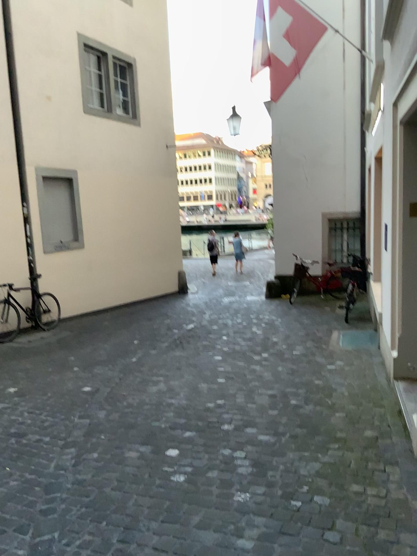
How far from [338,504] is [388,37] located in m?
3.38

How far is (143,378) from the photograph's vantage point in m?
4.75

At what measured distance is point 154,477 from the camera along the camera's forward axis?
2730 mm

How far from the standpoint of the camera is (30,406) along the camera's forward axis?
4129 mm

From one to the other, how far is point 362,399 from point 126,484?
210 cm

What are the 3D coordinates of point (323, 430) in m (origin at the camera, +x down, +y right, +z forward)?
(1.12, 0.82, 3.27)

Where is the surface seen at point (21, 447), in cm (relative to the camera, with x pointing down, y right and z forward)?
(126, -134, 332)

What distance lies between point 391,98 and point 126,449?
349cm

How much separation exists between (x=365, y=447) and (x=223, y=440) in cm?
92

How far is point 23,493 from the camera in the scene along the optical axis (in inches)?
106

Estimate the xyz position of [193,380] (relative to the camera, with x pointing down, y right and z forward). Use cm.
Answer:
(108, -14, 459)

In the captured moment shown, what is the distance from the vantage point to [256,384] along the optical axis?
436cm

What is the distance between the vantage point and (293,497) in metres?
2.42

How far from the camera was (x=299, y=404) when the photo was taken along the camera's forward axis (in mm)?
3801

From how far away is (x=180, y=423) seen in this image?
353cm

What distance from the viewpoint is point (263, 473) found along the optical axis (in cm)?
269
